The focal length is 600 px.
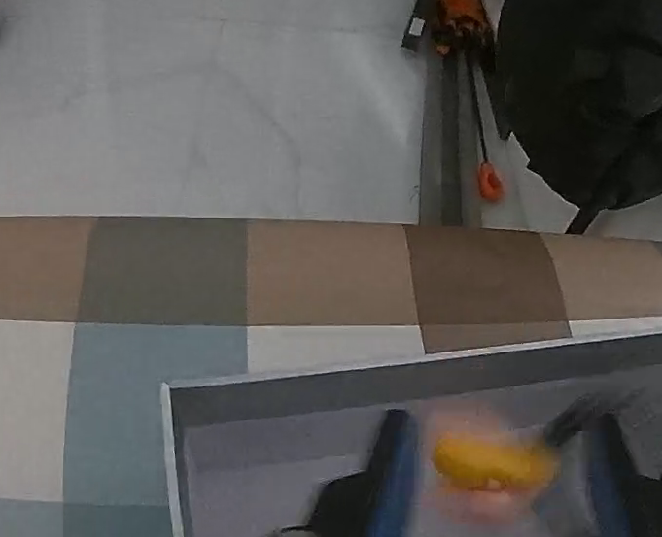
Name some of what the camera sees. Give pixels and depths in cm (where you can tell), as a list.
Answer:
- blurry yellow-pink trinket [490, 466]
- grey tray [179, 479]: 12.5 cm

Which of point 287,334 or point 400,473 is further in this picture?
point 287,334

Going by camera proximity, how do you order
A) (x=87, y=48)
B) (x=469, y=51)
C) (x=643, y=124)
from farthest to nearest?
(x=469, y=51)
(x=87, y=48)
(x=643, y=124)

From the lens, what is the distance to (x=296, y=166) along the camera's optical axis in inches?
32.61

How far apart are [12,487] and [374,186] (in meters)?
0.705

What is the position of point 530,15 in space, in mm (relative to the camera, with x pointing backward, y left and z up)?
(-461, -160, 220)

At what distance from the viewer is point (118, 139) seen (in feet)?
2.669

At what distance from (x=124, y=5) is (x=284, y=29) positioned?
31.6cm

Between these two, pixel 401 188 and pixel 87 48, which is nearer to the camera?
pixel 401 188

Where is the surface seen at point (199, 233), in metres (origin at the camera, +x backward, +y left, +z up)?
(-0.228, 0.051, 0.013)

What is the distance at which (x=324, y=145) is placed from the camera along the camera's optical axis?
858 mm

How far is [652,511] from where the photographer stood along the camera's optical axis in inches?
2.88

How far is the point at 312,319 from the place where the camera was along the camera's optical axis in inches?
8.41

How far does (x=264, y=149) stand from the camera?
0.839m

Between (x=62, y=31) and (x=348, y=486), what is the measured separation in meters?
1.081

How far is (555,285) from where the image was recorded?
0.236 m

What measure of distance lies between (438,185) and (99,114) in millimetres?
519

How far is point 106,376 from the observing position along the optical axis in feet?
0.620
